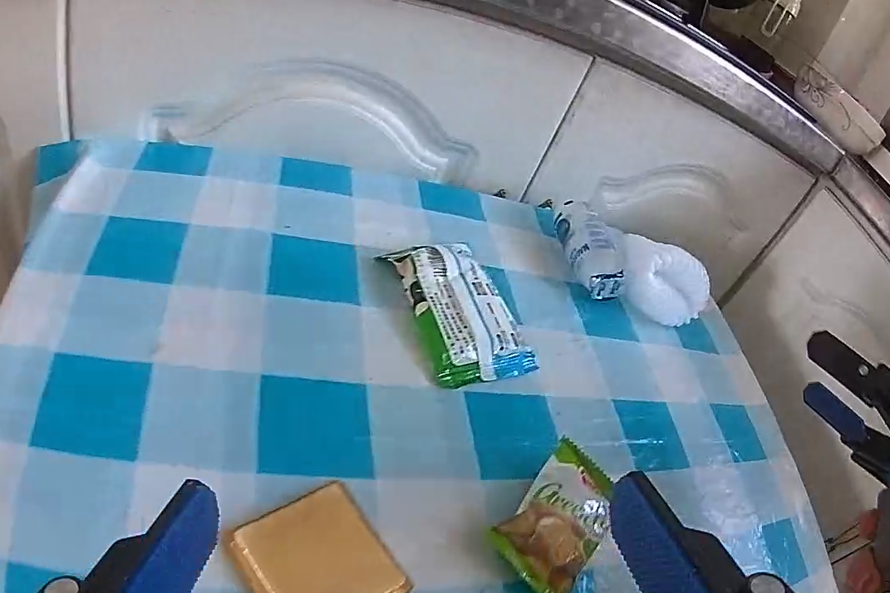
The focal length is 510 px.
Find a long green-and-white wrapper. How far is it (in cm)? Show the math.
Location: (460, 315)
Endpoints: (430, 245), (492, 381)
Apparent size = √((492 − 430)² + (381 − 245)²) = 149 px
Actual size ≈ 9.7 cm
Depth = focal length × actual size / apparent size = 510 × 9.7 / 149 = 33.2 cm
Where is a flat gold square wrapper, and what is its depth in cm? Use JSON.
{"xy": [319, 566], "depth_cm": 19.3}
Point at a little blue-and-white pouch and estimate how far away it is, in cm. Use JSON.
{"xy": [589, 252], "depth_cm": 37.6}
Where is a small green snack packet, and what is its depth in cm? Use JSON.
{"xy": [556, 532], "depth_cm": 22.5}
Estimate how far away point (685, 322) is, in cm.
40.1
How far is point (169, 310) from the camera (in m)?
0.26
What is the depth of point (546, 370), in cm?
32.4
